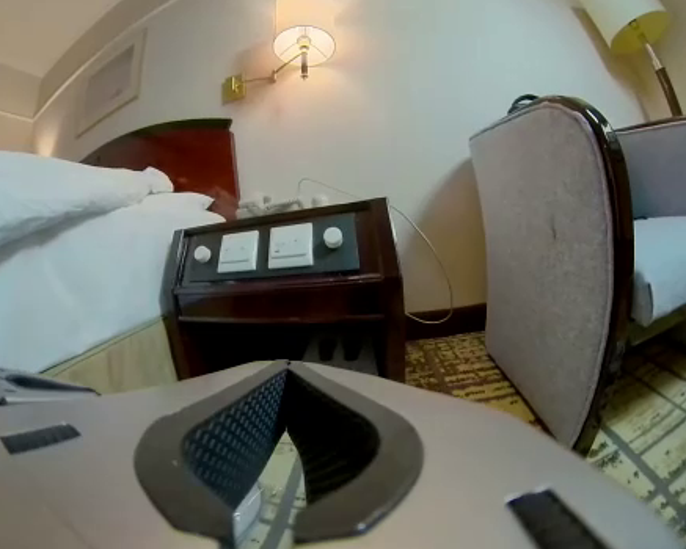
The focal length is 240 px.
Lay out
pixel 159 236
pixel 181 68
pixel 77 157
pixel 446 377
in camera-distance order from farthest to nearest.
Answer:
pixel 77 157 > pixel 181 68 > pixel 446 377 > pixel 159 236

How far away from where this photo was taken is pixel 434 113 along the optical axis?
2.646 ft

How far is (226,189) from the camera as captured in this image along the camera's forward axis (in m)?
0.875

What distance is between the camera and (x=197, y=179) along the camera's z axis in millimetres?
866

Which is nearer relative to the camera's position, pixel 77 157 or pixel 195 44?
pixel 195 44

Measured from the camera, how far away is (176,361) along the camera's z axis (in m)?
0.498

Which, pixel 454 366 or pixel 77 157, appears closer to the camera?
pixel 454 366

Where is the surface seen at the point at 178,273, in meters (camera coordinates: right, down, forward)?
(-0.369, 0.007, 0.453)

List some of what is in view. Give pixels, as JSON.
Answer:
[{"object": "slipper", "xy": [245, 512]}]

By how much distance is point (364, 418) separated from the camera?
0.073 metres

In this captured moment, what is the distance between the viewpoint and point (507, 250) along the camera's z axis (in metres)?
0.595

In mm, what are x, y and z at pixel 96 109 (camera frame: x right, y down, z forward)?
(-1642, -1118, 813)

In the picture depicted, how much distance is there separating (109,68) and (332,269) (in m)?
2.142

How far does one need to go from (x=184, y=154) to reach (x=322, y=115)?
670 mm

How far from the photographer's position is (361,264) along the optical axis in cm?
42.4

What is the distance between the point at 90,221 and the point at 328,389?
0.502 m

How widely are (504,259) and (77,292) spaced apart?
0.968m

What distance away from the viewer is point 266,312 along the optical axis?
436 millimetres
